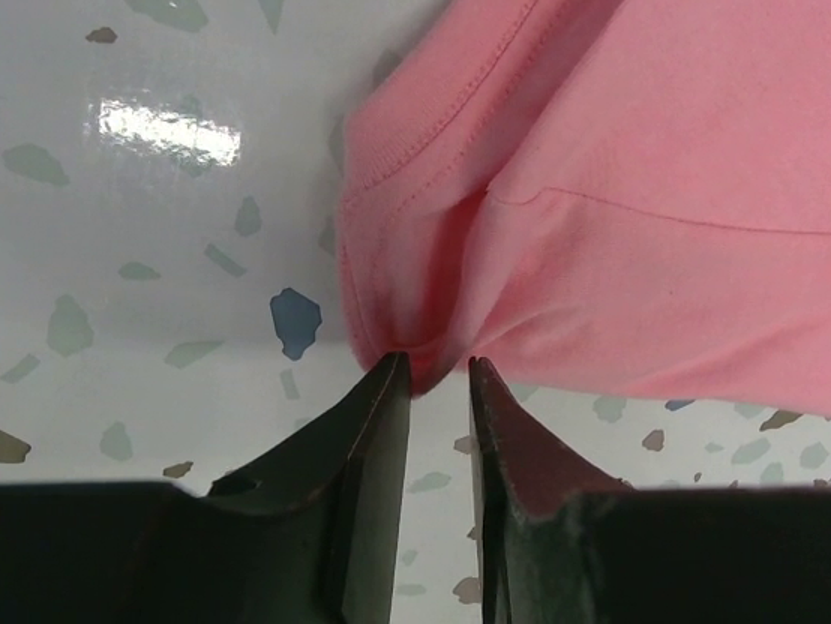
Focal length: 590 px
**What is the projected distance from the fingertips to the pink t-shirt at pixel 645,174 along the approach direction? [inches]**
Around 1.3 inches.

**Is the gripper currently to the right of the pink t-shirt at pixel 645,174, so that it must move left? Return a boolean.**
False

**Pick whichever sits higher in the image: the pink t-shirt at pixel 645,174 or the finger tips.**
The pink t-shirt at pixel 645,174.

